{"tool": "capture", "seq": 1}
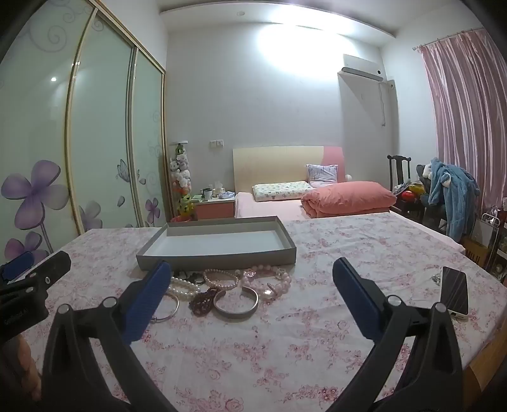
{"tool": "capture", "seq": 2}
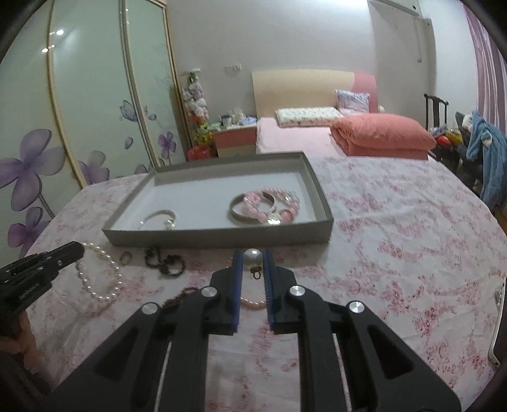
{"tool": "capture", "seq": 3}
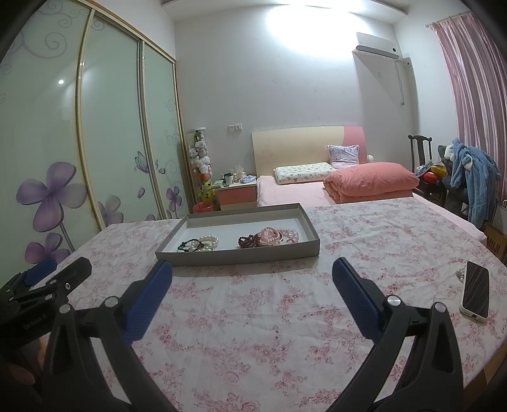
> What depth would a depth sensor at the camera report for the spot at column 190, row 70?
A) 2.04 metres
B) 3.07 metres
A) 2.04 metres
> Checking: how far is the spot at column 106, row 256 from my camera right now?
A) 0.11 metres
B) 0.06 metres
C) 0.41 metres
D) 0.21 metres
C) 0.41 metres
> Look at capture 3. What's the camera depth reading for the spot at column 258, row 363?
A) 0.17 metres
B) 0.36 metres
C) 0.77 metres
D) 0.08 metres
A) 0.17 metres
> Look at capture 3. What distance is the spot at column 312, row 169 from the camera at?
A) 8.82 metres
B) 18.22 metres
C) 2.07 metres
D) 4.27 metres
C) 2.07 metres
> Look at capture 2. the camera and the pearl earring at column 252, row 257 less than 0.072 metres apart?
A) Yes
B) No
B) No
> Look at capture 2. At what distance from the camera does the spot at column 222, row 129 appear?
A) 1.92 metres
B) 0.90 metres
A) 1.92 metres
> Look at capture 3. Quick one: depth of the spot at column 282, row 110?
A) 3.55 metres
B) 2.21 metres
B) 2.21 metres
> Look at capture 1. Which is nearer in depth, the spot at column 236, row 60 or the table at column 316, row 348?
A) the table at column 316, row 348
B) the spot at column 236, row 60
A) the table at column 316, row 348
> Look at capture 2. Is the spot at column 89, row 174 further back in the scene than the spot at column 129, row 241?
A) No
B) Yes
B) Yes
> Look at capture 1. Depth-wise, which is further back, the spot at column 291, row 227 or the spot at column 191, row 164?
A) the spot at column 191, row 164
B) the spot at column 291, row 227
A) the spot at column 191, row 164
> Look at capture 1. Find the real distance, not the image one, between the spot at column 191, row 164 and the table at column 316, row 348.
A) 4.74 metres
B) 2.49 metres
B) 2.49 metres
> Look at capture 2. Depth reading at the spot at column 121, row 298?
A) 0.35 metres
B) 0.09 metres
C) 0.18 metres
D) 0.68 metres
C) 0.18 metres
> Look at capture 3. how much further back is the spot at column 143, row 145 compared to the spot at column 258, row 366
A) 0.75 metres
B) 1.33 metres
B) 1.33 metres
